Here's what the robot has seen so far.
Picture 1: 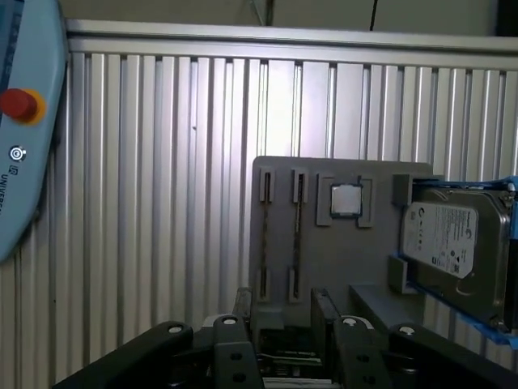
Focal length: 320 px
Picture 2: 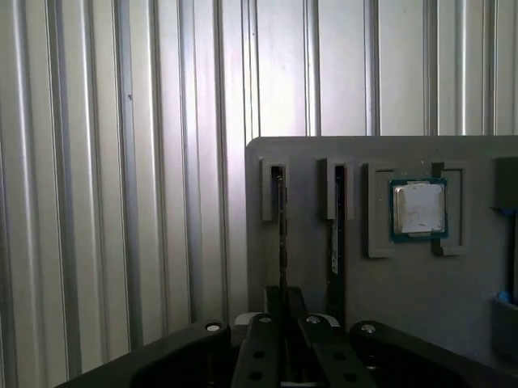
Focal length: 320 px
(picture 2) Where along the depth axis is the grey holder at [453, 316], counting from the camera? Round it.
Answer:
0.21 meters
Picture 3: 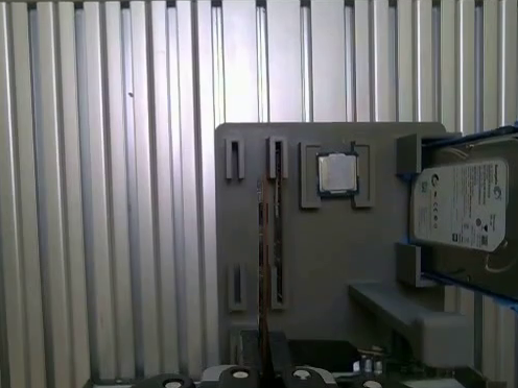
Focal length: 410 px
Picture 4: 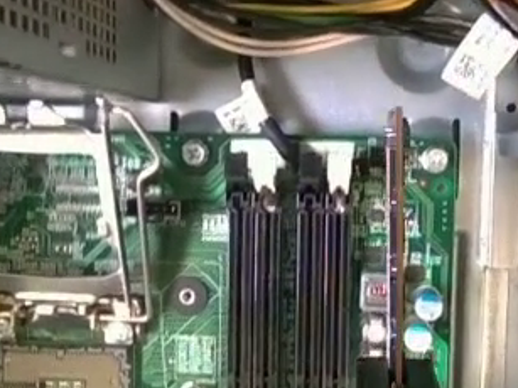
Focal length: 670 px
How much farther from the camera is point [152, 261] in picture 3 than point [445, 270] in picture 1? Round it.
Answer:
0.08 meters
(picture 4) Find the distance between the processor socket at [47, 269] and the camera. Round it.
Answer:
0.21 meters
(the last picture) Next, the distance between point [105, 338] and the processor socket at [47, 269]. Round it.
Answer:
0.03 meters
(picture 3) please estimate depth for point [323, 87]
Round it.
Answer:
0.37 meters
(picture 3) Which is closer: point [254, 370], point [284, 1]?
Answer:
point [254, 370]
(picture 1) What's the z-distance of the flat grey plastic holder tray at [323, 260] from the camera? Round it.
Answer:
0.37 meters
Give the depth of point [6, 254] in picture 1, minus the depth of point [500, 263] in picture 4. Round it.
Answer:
0.14 meters
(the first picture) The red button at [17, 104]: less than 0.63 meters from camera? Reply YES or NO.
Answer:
YES
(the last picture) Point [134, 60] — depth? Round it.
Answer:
0.19 meters
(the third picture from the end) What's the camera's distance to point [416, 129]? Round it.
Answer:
0.21 meters
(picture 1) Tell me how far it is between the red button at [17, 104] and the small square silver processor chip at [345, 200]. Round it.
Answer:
0.35 meters
